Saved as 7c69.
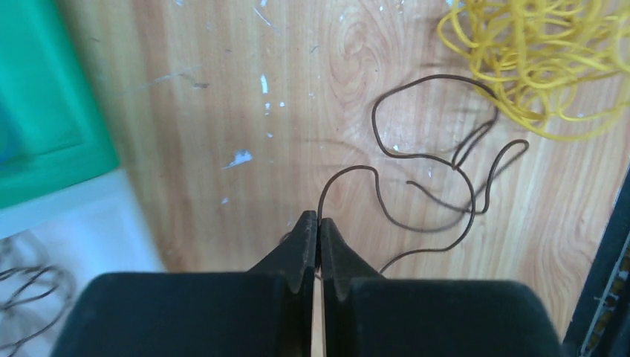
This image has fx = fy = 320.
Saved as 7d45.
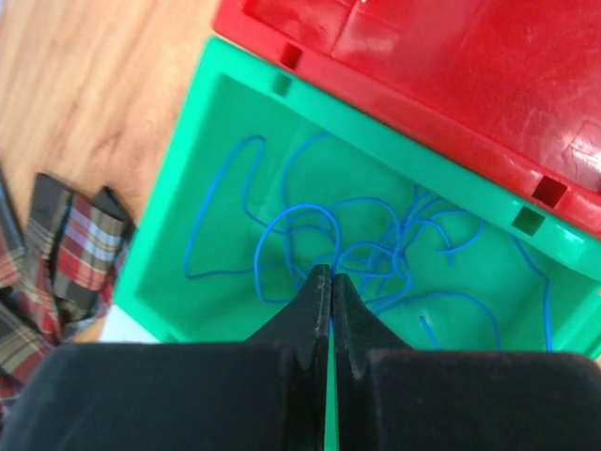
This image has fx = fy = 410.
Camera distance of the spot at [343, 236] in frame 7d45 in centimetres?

21.5

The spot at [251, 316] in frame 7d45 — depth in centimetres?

20.1

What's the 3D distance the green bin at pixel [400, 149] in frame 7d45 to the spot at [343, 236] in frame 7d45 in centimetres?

9.8

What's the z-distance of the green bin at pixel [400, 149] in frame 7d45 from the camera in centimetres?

12.2

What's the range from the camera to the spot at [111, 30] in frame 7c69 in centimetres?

15.4

